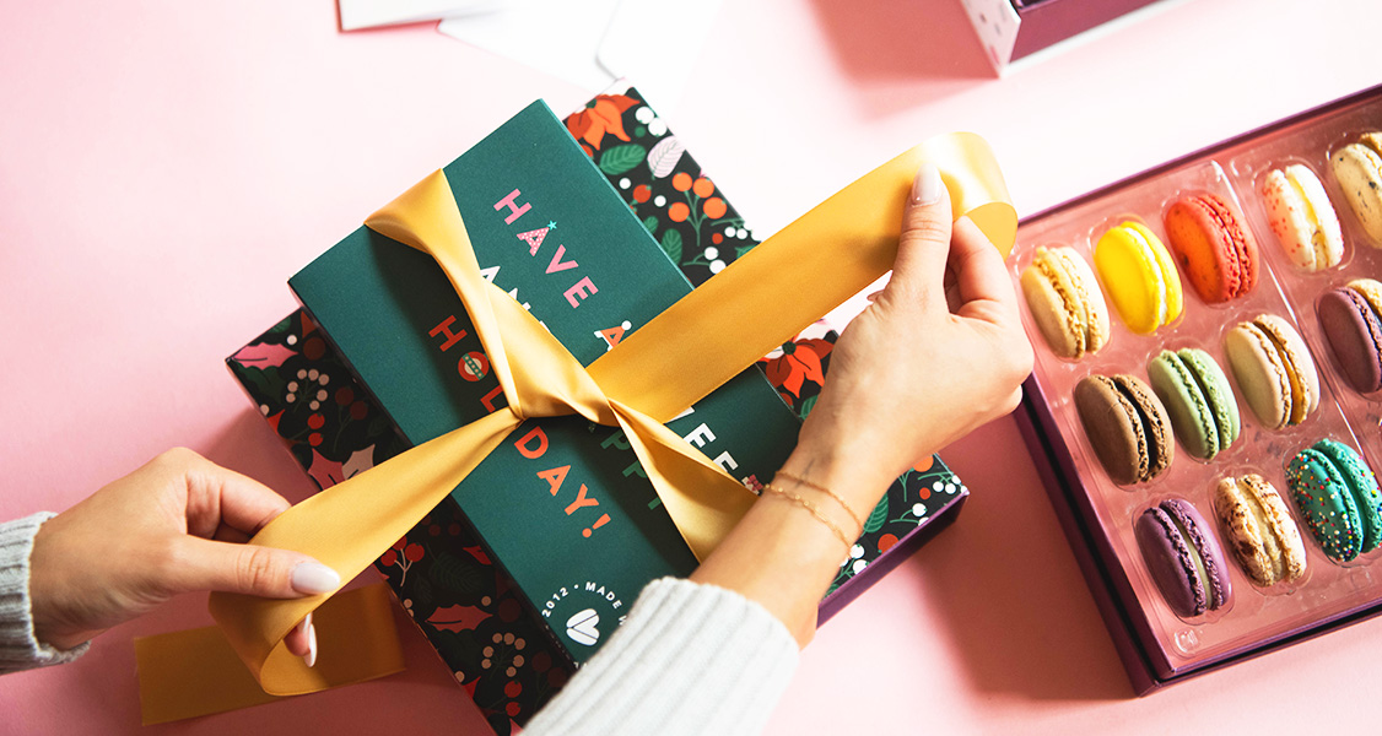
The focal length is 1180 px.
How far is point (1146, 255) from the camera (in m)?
0.47
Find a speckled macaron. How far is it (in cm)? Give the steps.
Location: (1259, 530)
Edge pixels: (1229, 476), (1288, 582)
Size in pixels = √((1288 − 1229)² + (582 − 476)²) = 121 px
Real size ≈ 4.7 cm
Depth = focal length × real size ÷ size in pixels = 1180 × 4.7 ÷ 121 = 45.8 cm
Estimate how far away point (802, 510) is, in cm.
36.4
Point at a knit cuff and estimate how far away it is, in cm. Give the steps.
Location: (680, 669)
Edge pixels: (528, 724), (791, 636)
Size in pixels = √((791 − 528)² + (724 − 636)²) = 277 px
Real size ≈ 8.2 cm
Depth = focal length × real size ÷ size in pixels = 1180 × 8.2 ÷ 277 = 34.9 cm
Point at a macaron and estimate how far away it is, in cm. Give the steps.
Location: (1183, 558)
Edge pixels: (1158, 504), (1209, 611)
Size in pixels = √((1209 − 1158)² + (611 − 504)²) = 119 px
Real size ≈ 4.6 cm
Depth = focal length × real size ÷ size in pixels = 1180 × 4.6 ÷ 119 = 45.6 cm
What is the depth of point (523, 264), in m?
0.42
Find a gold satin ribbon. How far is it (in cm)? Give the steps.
Location: (611, 382)
Edge pixels: (141, 665), (991, 161)
Size in pixels = √((991 − 141)² + (665 − 161)²) = 988 px
Real size ≈ 33.2 cm
Depth = focal length × real size ÷ size in pixels = 1180 × 33.2 ÷ 988 = 39.7 cm
